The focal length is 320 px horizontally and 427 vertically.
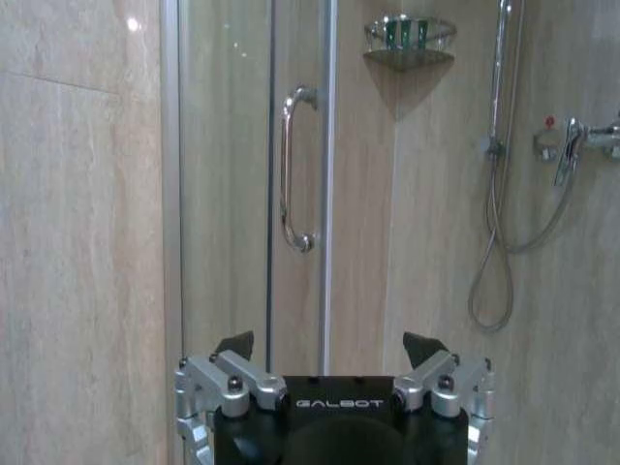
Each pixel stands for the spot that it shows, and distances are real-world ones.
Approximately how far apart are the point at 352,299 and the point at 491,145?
0.591m

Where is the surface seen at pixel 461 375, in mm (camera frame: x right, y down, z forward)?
(67, 47, 141)

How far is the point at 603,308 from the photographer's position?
802mm

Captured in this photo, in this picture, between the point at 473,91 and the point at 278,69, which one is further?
the point at 473,91

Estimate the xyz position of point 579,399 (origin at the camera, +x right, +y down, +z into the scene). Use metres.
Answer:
(0.716, 0.329, 0.845)

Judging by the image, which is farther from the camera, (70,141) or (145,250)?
(145,250)

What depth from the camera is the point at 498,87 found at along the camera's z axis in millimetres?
927

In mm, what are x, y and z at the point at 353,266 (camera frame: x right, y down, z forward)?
(145, 82, 1163)

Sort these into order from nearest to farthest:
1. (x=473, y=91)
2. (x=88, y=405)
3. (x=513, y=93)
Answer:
(x=88, y=405)
(x=513, y=93)
(x=473, y=91)

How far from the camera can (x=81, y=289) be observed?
2.064 feet

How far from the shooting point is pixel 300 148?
0.401m

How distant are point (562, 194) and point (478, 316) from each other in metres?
0.362

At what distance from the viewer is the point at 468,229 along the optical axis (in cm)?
103.8

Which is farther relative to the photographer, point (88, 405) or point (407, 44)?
point (407, 44)

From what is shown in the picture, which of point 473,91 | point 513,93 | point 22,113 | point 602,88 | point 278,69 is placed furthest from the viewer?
point 473,91

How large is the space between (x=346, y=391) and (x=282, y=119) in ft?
1.009

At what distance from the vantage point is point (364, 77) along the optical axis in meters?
1.107

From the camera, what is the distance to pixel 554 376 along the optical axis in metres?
0.883

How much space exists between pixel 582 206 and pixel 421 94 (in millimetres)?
560

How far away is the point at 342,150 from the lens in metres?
1.022

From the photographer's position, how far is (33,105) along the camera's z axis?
0.560 m

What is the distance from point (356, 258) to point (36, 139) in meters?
0.910

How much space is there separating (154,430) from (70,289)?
0.314 m
